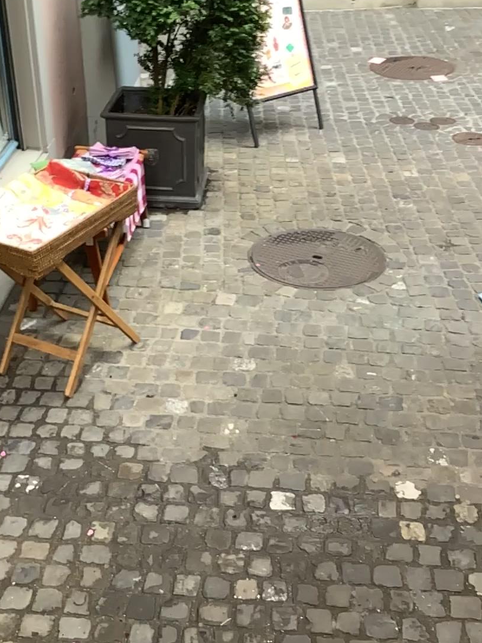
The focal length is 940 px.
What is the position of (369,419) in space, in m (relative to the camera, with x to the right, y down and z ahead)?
(0.52, 0.39, 3.80)

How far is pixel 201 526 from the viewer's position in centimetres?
329

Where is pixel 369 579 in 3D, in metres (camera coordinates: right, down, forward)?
(0.42, 0.84, 3.10)

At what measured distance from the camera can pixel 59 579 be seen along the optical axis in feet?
10.1

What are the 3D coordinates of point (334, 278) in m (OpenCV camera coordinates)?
(0.47, -0.22, 4.74)

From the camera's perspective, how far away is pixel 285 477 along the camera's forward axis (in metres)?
3.50

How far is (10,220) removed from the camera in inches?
146

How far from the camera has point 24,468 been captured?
3.51 meters

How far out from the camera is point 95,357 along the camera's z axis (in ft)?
13.6

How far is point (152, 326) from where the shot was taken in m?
4.36

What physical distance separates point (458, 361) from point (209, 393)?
1.10m

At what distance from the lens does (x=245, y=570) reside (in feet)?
10.3

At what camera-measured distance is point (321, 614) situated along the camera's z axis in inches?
117
